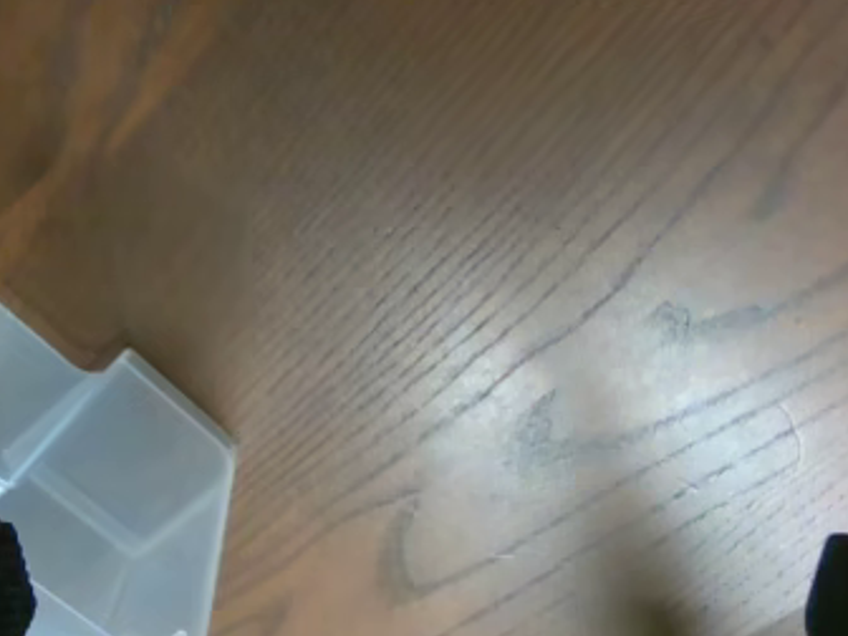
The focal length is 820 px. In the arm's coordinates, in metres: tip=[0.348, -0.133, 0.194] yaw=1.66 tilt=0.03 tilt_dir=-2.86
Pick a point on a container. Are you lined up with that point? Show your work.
Container: at (13, 422)
Going straight down, the gripper lands at: (413, 163)
Gap right in the picture ≈ -0.163 m
Gap up in the picture ≈ -0.110 m
Picture right, in the arm's axes = (cos(yaw), sin(yaw)) = (cos(1.66), sin(1.66)) = (-0.089, 0.996)
Picture up, in the arm's axes = (-sin(yaw), cos(yaw)) = (-0.996, -0.089)
Move = gap right * picture right + gap up * picture up = -0.163 * (-0.089, 0.996) + (-0.110) * (-0.996, -0.089) = (0.124, -0.153) m
Goal = tip + move = (0.348, -0.133) + (0.124, -0.153) = (0.472, -0.286) m
Length of the move = sqrt(0.124^2 + (-0.153)^2) = 0.197 m
Lined up (within 0.02 m)? 0.197 >= 0.02, so no
